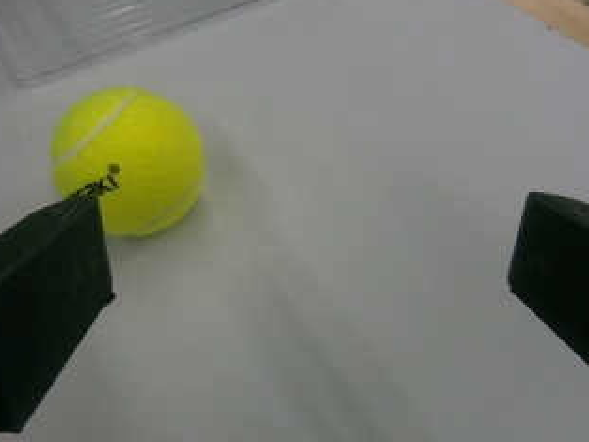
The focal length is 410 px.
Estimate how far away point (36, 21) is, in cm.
29.8
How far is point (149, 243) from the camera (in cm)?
20.4
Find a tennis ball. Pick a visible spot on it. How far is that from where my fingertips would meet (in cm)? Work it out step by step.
Where the fingertips would meet: at (312, 239), depth ≈ 11.2 cm
Tennis ball: at (127, 145), depth ≈ 15.9 cm
Ahead = object depth - fingertip depth = 15.9 - 11.2 = 4.7 cm
Right of the fingertips ≈ -6.8 cm
Down from the fingertips ≈ -3.4 cm
Distance = √(ahead² + right² + down²) = √(4.7² + (-6.8)² + (-3.4)²) = 8.9 cm
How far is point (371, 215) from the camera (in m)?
0.217
